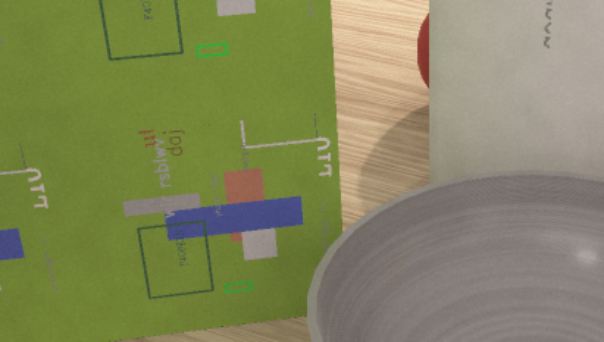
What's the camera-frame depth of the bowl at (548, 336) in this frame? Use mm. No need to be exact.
406
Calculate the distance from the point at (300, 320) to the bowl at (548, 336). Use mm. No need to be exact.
91
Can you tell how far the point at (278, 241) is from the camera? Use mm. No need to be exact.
411
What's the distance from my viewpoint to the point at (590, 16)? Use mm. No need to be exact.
407
